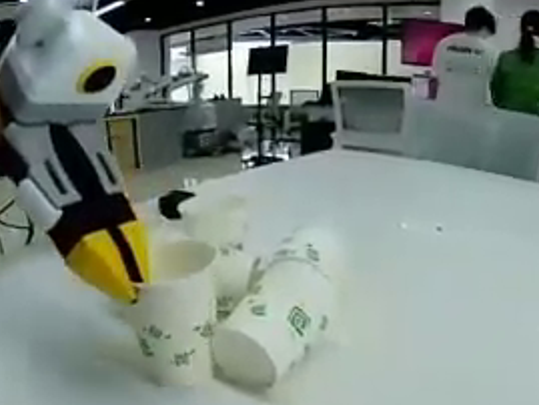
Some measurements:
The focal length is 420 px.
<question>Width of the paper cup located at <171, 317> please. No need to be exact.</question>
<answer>Close to 5cm.</answer>
